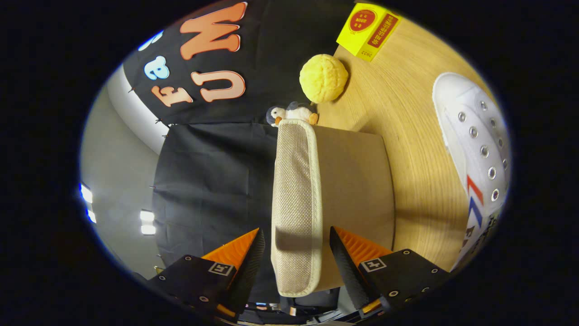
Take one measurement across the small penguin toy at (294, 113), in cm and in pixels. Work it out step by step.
Actual span ≈ 19.6 cm
Edge pixels: (266, 115), (316, 112)
Span in pixels = sqrt((316 - 266)^2 + (115 - 112)^2) = 50 px
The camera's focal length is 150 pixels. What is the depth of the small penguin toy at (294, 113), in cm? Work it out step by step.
Depth = focal length * actual span / span in pixels = 150 * 19.6 / 50 = 58.8 cm
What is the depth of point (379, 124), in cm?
22.9
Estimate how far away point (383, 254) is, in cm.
7.6
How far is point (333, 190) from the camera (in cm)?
15.8
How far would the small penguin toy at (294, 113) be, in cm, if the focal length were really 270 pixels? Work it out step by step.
Depth = focal length * actual span / span in pixels = 270 * 19.6 / 50 = 105.8 cm
